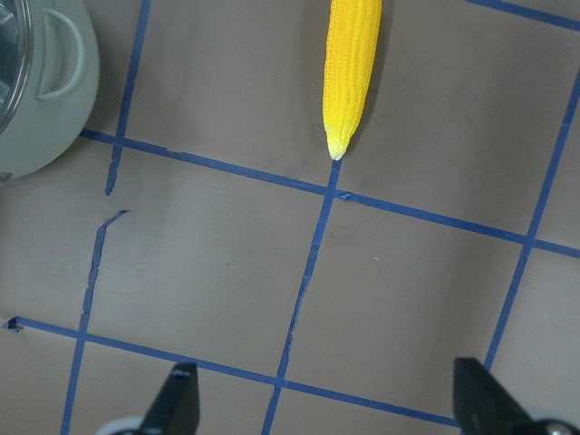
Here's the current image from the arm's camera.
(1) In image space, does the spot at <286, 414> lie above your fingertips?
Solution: no
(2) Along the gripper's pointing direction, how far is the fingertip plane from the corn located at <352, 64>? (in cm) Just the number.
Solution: 27.5
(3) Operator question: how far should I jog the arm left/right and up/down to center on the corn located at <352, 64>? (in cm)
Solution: right 4.6 and up 18.2
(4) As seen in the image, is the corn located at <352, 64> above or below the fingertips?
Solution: above
